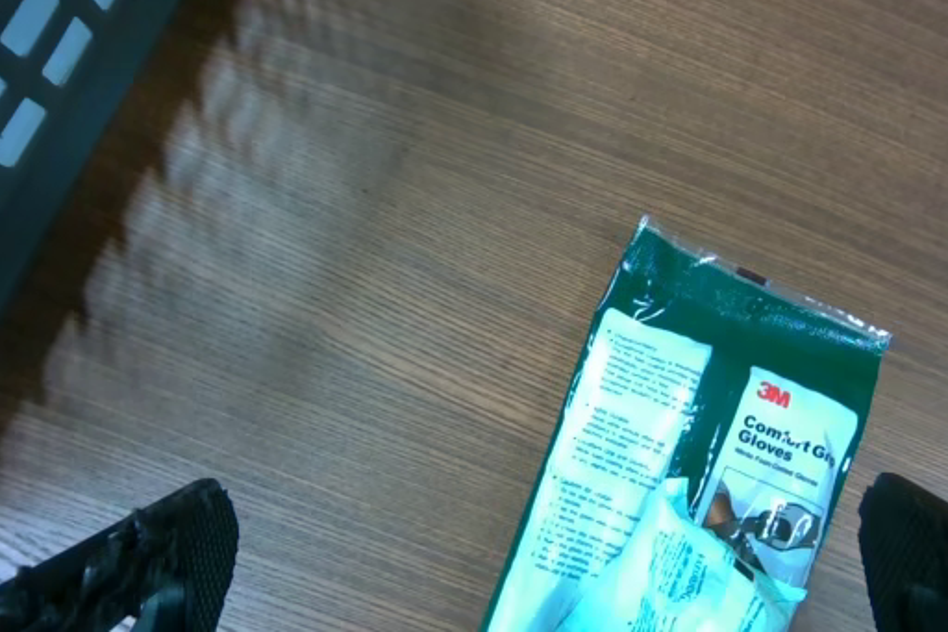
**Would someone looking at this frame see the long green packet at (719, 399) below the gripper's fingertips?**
No.

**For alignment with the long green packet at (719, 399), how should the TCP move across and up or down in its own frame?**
Right: 0.076 meters and down: 0.085 meters.

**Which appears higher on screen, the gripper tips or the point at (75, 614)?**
The gripper tips.

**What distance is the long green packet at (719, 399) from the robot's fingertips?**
0.189 meters.

